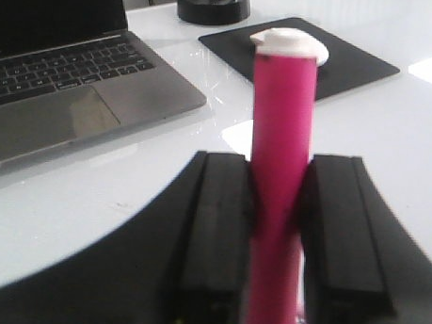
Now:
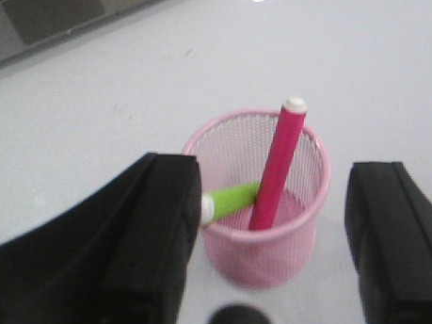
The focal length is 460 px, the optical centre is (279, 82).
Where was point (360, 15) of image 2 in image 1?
[386, 158]
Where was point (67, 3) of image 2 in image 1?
[11, 129]
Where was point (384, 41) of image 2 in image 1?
[422, 193]
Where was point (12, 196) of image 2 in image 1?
out of view
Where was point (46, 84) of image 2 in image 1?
out of view
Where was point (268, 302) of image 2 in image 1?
out of view
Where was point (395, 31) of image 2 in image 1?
out of view
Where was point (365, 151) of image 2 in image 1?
out of view
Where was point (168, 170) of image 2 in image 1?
on the gripper
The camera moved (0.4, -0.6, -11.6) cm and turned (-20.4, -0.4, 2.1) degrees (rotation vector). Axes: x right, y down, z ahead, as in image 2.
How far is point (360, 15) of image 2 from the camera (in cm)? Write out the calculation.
In image 1: (386, 158)
Lens distortion: small
Corrected for the turn = (386, 158) rotated by (20.4, 0.4, -2.1) degrees = (390, -12)
Shift in x = 390 - 360 = 30 px
Pixels from centre = 390 - 279 = 111 px
Depth = (focal length * move right - pixels from centre * move ahead) / shift = (460 * 0.4 - 111 * (-11.6)) / 30 = (184 - (-1287.6)) / 30 = 1471.6 / 30 = 49.1 cm
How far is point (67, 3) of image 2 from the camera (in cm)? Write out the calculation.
In image 1: (11, 129)
Lens distortion: small
Corrected for the turn = (11, 129) rotated by (20.4, 0.4, -2.1) degrees = (8, -27)
Shift in x = 8 - 67 = -59 px
Pixels from centre = 8 - 279 = -271 px
Depth = (focal length * move right - pixels from centre * move ahead) / shift = (460 * 0.4 - (-271) * (-11.6)) / (-59) = (184 - 3143.6) / (-59) = -2959.6 / (-59) = 50.2 cm
